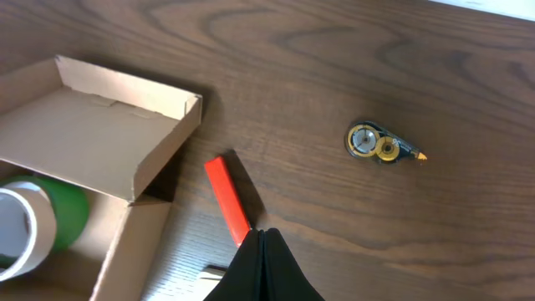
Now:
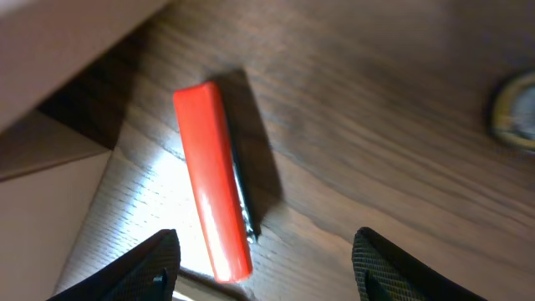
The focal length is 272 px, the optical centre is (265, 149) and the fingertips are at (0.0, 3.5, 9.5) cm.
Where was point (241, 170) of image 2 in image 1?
[240, 197]
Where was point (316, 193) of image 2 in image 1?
[280, 202]
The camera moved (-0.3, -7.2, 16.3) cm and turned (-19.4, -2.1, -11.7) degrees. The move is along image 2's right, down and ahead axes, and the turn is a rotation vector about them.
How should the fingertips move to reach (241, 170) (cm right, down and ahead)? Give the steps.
Match in image 1: (240, 197)
Lens distortion: small
With the camera's turn undone = (240, 197) rotated by (19.4, 2.1, 11.7) degrees = (250, 100)
Parallax in y = 100 - 170 = -70 px
Pixels from centre = 100 - 149 = -49 px
Depth = (focal length · move down - pixels from centre · move ahead) / parallax = (272 · (-7.2) - (-49) · 16.3) / (-70) = (-1958.4 - (-798.7)) / (-70) = -1159.7 / (-70) = 16.6 cm
Right of the camera = (x - centre x) · depth / focal length = (241 - 265) · 16.6 / 272 = -1.5 cm
Down from the camera = (y - centre y) · depth / focal length = (170 - 149) · 16.6 / 272 = 1.3 cm
From the fingertips = (right, down, depth) - fingertips = (-1.5, 1.3, 16.6) - (0.0, 3.5, 9.5) = (-1.5, -2.2, 7.1) cm
Would the fingertips close on that exact spot? no
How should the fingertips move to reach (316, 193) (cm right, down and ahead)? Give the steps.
Match in image 1: (280, 202)
Lens distortion: small
With the camera's turn undone = (280, 202) rotated by (19.4, 2.1, 11.7) degrees = (288, 113)
Parallax in y = 113 - 193 = -80 px
Pixels from centre = 113 - 149 = -36 px
Depth = (focal length · move down - pixels from centre · move ahead) / parallax = (272 · (-7.2) - (-36) · 16.3) / (-80) = (-1958.4 - (-586.8)) / (-80) = -1371.6 / (-80) = 17.1 cm
Right of the camera = (x - centre x) · depth / focal length = (316 - 265) · 17.1 / 272 = 3.2 cm
Down from the camera = (y - centre y) · depth / focal length = (193 - 149) · 17.1 / 272 = 2.8 cm
From the fingertips = (right, down, depth) - fingertips = (3.2, 2.8, 17.1) - (0.0, 3.5, 9.5) = (3.2, -0.7, 7.6) cm
Would the fingertips close on that exact spot? no
